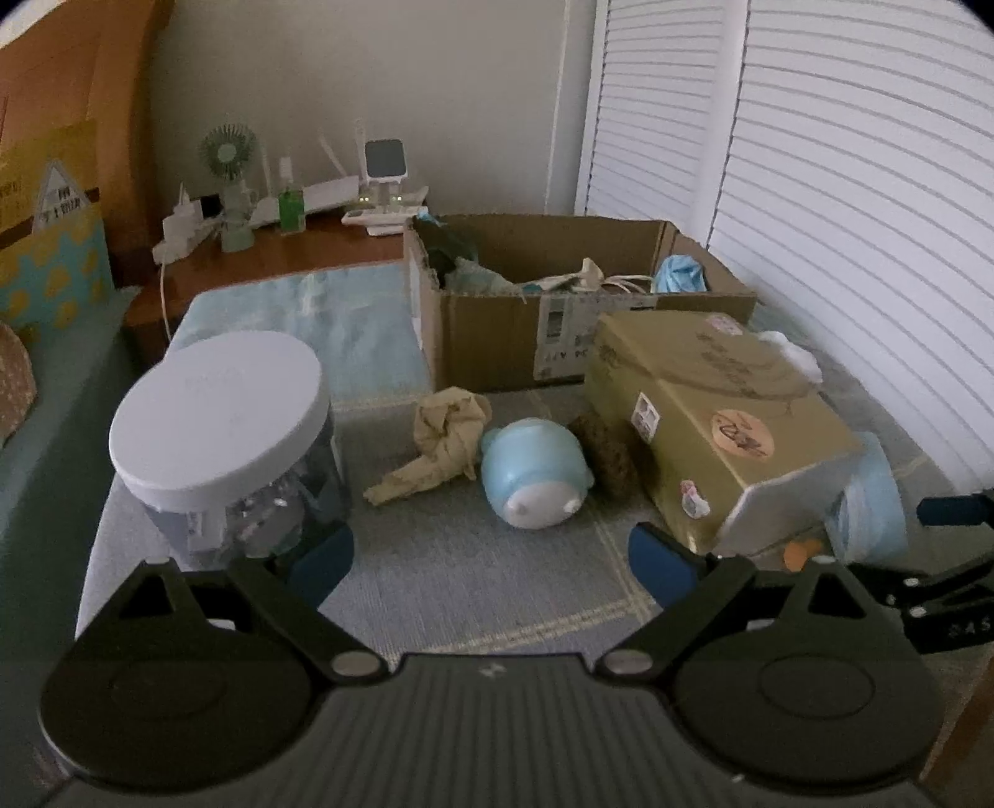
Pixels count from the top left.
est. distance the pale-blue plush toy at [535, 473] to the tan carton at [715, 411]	80 mm
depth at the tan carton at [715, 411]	179 mm
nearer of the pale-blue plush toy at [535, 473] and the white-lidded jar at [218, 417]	the white-lidded jar
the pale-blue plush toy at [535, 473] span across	44 mm
